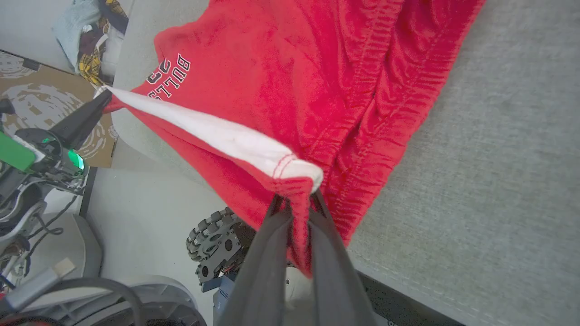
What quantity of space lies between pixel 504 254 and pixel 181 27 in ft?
1.047

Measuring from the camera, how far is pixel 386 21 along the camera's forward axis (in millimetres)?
121

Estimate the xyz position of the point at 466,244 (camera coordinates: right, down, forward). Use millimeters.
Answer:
(84, 40, 106)

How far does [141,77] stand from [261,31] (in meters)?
0.283

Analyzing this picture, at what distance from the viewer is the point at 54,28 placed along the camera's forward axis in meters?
1.135

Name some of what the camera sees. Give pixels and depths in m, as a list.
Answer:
- robot wheel (210,245): 0.518 m

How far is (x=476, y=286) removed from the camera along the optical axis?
10.2 cm

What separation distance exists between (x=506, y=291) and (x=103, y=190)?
2.172 m

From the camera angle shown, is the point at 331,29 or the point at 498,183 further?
the point at 331,29

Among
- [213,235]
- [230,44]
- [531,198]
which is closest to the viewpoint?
[531,198]

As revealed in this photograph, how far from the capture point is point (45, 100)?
1.203 metres

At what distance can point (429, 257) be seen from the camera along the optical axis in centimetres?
11.4

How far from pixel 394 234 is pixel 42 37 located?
207.4cm

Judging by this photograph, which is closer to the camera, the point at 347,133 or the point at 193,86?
the point at 347,133

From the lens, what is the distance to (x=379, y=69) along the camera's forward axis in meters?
0.125

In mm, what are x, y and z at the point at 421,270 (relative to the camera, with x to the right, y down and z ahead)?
(68, 57, 115)

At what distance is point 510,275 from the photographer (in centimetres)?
9.5

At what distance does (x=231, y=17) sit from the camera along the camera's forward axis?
205 millimetres
